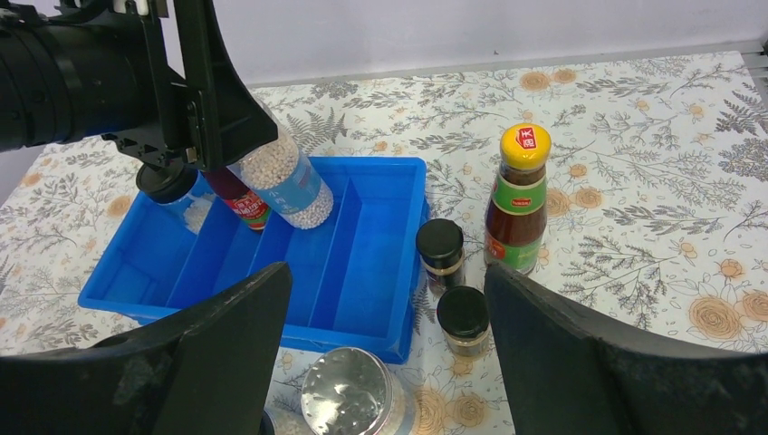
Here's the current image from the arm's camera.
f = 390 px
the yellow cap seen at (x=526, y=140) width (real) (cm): 3.1
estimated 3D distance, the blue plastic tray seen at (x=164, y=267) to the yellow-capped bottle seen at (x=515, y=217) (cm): 43.8
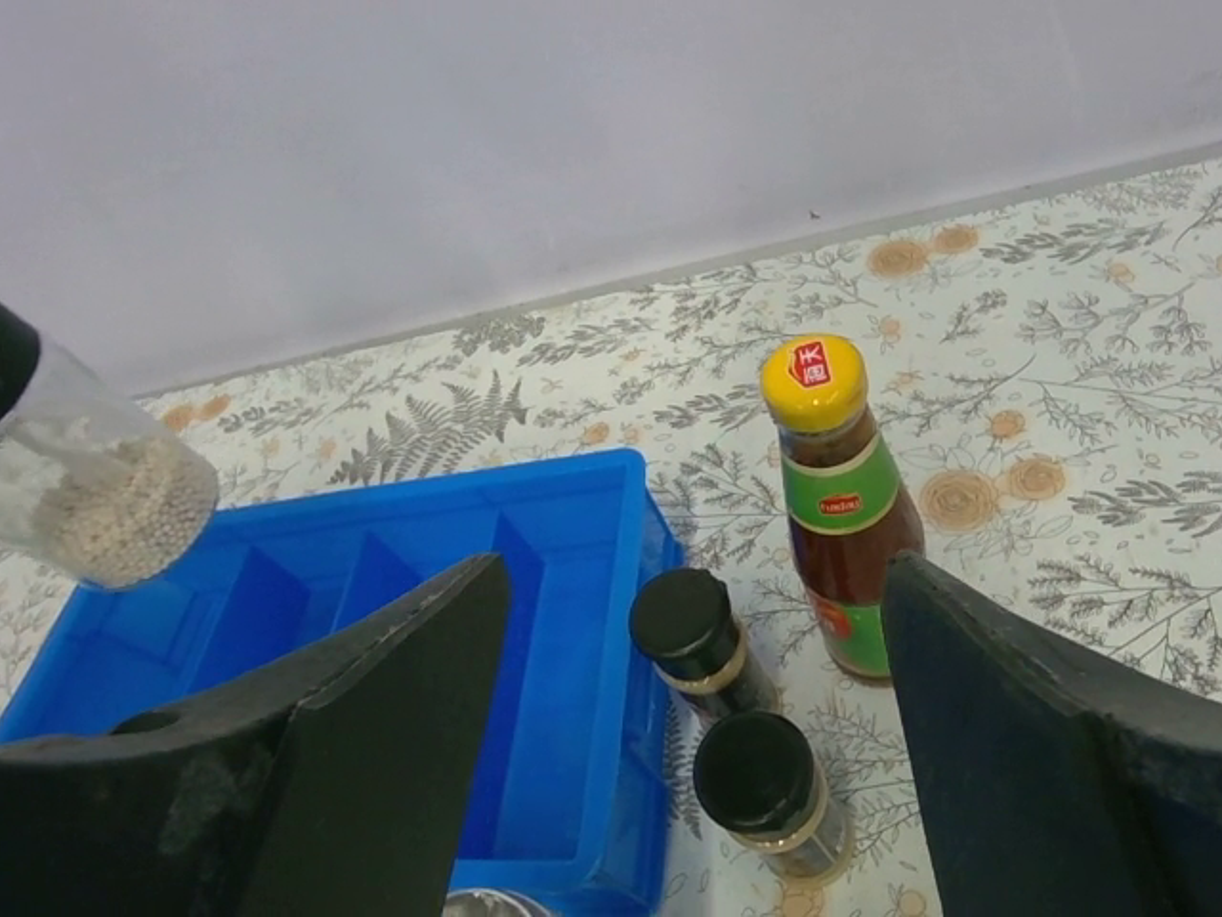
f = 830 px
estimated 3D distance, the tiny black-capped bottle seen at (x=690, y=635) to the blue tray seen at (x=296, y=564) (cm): 30.2
